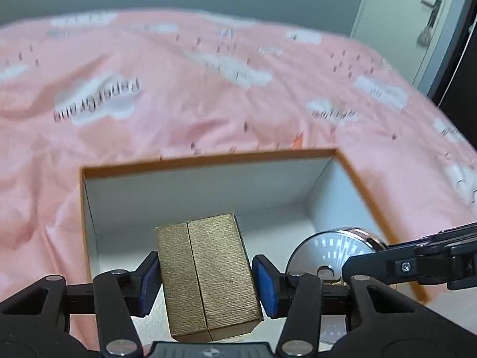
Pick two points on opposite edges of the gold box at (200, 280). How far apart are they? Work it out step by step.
Real span ≈ 4.0 cm
Edge pixels: (164, 288), (250, 271)
Apparent span = √((250 - 164)² + (288 - 271)²) = 88 px
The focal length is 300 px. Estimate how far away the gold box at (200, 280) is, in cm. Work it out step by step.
Depth = focal length · real span / apparent span = 300 · 4.0 / 88 = 13.6 cm
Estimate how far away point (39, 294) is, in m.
0.08
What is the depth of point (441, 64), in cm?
149.6
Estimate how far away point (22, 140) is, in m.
0.41
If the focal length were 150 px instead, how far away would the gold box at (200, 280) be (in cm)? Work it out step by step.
Depth = focal length · real span / apparent span = 150 · 4.0 / 88 = 6.8 cm
